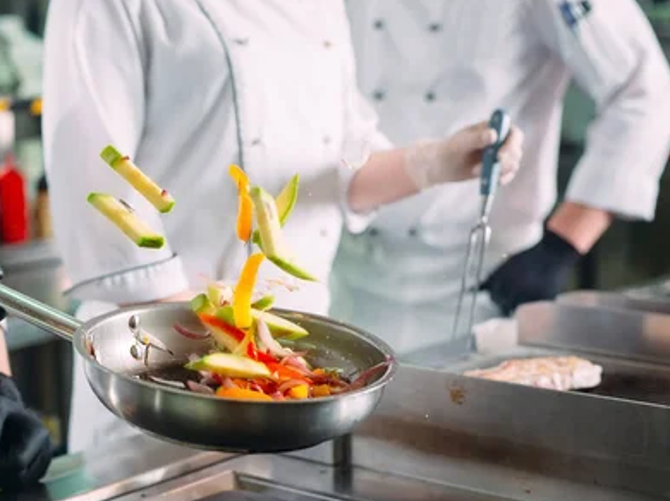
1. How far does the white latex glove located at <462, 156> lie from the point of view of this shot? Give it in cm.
It's roughly 248.8 centimetres from the lens.
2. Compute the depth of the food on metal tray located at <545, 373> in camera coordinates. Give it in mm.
2223 millimetres from the camera.
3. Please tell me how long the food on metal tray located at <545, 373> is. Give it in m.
It measures roughly 0.162 metres.
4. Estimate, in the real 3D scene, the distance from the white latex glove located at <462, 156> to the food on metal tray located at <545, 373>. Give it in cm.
39.0 centimetres
